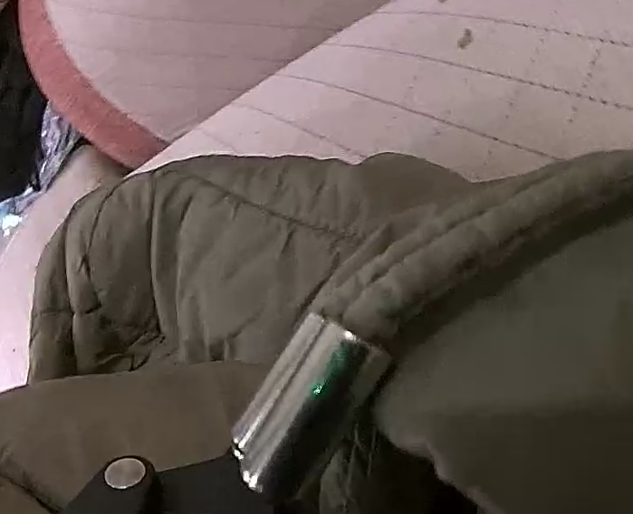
* **point [96, 339] depth (from camera):** 230 millimetres
* **point [254, 16] → point [46, 78] length:** 242 millimetres
* **point [298, 442] or point [484, 96] farther away:** point [484, 96]
* **point [46, 78] distance from viewpoint:** 483 millimetres
* **point [298, 487] depth estimate:** 75 millimetres
* **depth of point [583, 428]:** 62 millimetres
* **distance camera to point [254, 16]:** 387 millimetres
